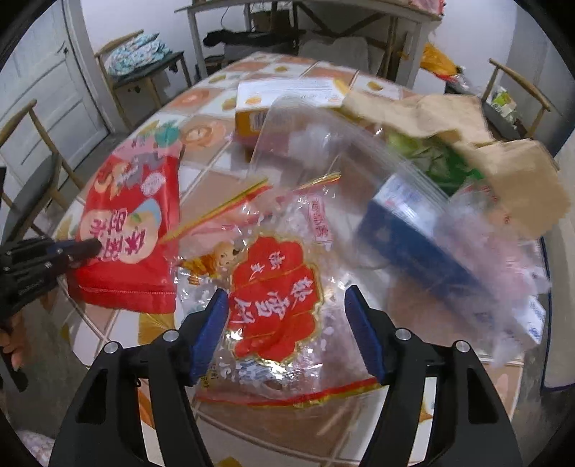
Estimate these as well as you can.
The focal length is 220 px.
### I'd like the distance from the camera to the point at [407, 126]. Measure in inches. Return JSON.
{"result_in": 5.5}

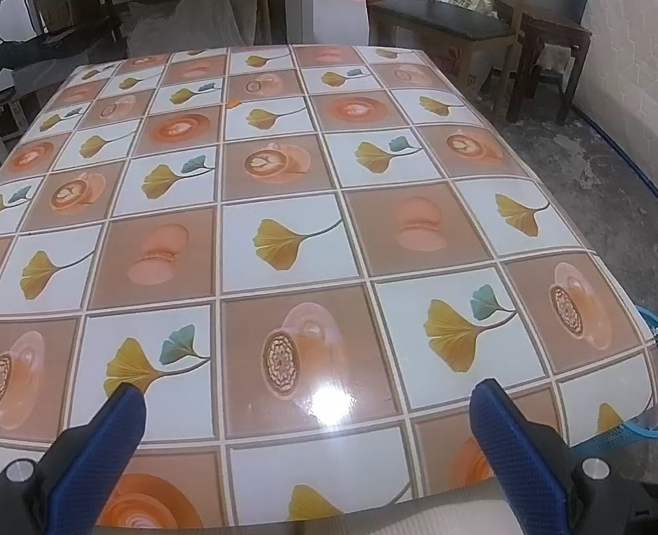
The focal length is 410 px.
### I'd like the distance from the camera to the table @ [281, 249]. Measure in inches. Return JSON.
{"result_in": 12.7}

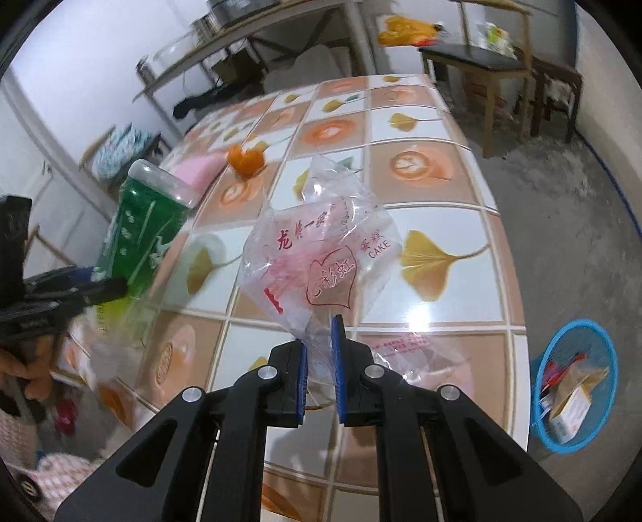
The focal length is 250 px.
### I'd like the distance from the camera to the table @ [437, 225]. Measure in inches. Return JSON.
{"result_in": 6.3}

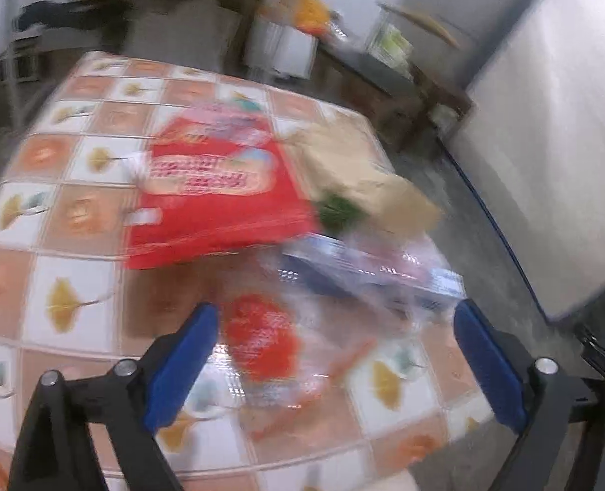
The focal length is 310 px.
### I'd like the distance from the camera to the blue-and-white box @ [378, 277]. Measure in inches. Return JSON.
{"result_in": 11.5}

